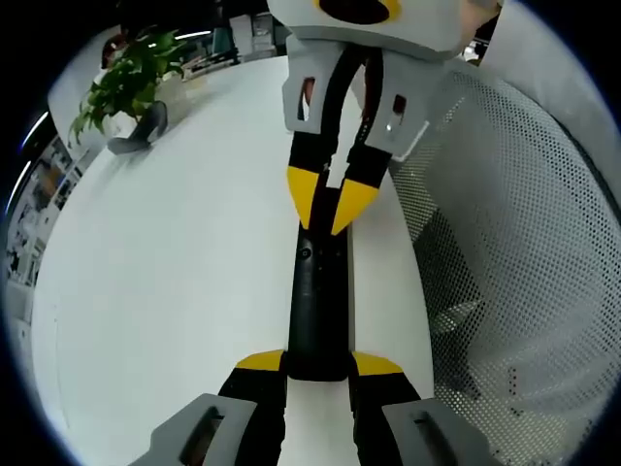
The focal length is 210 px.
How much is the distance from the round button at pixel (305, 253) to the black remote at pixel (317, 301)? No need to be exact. 0.03 m
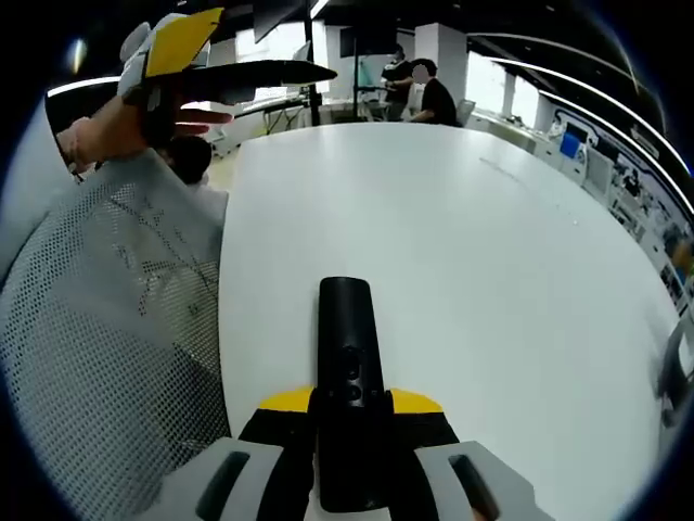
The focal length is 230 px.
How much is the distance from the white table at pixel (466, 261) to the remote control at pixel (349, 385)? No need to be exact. 0.16 m
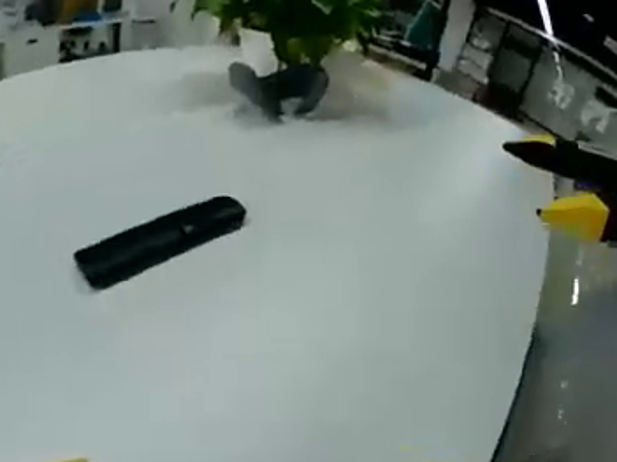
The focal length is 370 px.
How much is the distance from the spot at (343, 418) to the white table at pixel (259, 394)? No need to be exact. 0.05 m
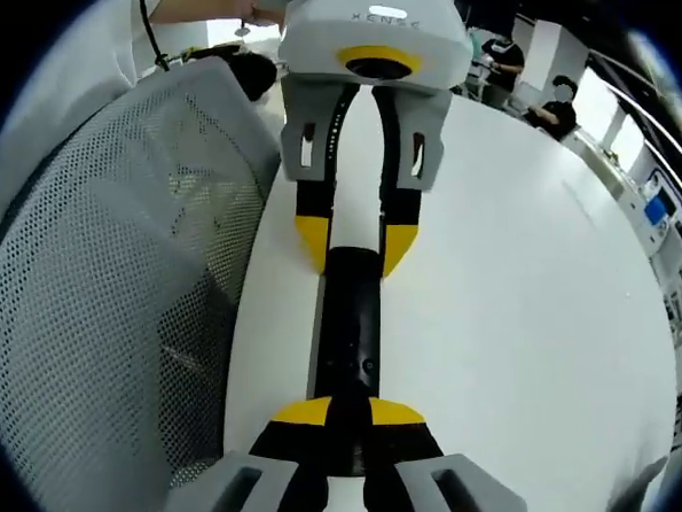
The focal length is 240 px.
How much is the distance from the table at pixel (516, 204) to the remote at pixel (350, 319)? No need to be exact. 0.28 m
